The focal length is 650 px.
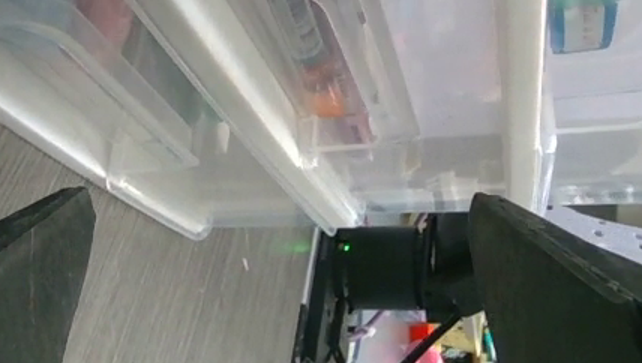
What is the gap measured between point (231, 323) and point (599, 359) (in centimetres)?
24.8

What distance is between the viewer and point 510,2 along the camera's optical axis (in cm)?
11.6

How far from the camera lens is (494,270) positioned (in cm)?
13.4

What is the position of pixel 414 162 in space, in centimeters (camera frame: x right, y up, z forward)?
(2.8, 0.6, 19.9)

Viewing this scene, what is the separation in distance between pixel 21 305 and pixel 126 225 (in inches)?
4.94

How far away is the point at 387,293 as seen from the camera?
1.555 ft

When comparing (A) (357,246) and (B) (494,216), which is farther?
(A) (357,246)

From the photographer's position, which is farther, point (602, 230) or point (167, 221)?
point (602, 230)

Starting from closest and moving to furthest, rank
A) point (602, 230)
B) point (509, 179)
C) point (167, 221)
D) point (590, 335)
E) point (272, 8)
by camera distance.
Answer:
point (590, 335), point (272, 8), point (509, 179), point (167, 221), point (602, 230)

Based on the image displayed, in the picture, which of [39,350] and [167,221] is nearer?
[39,350]

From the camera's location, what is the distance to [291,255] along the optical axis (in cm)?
42.1

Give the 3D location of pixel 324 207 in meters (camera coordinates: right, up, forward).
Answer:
(0.001, -0.008, 0.218)

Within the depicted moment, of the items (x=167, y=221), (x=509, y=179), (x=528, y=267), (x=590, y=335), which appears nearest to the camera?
(x=590, y=335)

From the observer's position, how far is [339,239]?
0.490m

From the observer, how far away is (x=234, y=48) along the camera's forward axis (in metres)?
0.143

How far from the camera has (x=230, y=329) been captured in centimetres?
32.1

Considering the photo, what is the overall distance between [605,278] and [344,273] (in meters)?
0.389

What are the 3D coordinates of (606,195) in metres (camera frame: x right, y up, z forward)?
(0.098, -0.004, 0.227)

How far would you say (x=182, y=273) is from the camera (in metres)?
0.273

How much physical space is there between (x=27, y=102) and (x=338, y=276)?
325mm

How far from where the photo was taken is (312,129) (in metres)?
0.186

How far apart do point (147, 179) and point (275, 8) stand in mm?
113

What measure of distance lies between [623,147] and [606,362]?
0.439 ft
